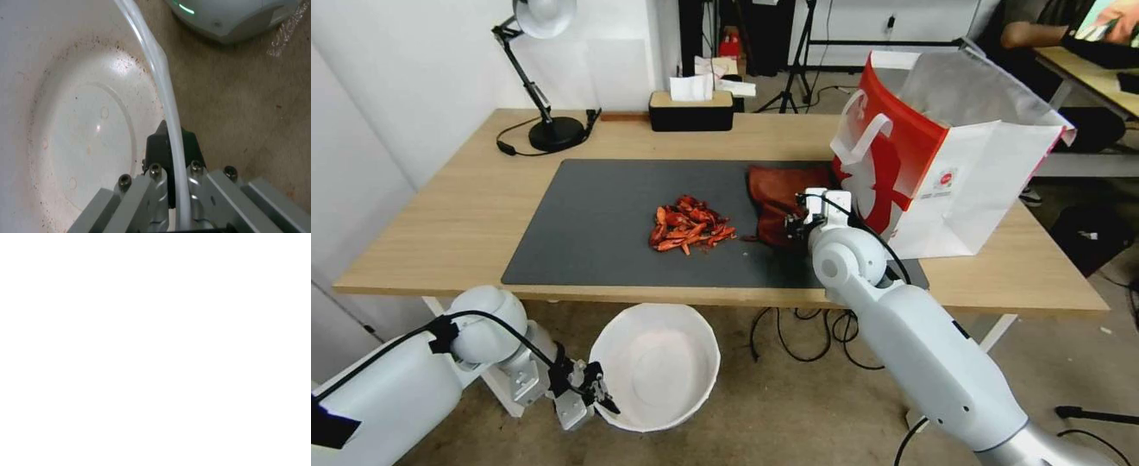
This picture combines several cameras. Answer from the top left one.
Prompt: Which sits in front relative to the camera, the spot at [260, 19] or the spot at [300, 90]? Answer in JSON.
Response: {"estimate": "spot at [260, 19]"}

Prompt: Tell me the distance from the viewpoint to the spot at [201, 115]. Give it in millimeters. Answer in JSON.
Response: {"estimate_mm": 702}

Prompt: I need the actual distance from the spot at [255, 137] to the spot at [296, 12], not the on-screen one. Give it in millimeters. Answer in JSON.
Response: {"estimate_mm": 361}

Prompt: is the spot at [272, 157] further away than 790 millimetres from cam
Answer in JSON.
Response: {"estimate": false}

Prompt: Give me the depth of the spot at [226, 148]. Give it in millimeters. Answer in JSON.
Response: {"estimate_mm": 665}

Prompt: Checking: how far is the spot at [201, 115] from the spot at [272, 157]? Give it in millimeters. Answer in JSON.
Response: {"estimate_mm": 289}

